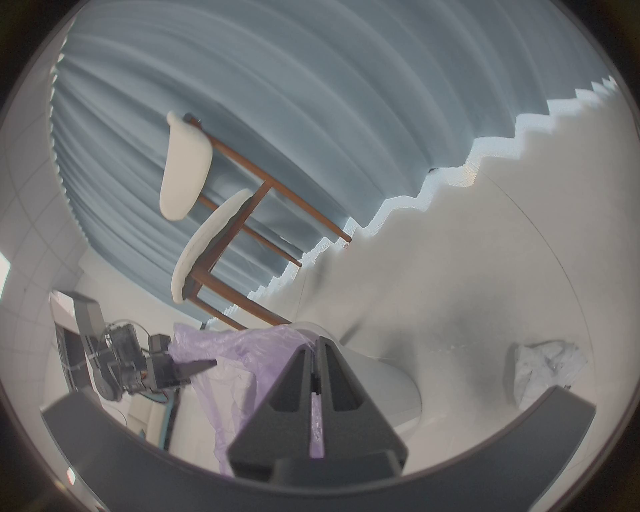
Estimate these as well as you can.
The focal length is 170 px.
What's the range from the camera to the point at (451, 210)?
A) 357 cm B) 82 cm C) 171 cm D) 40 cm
D
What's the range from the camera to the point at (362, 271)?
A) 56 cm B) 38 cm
A
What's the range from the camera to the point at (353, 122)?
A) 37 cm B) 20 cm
A
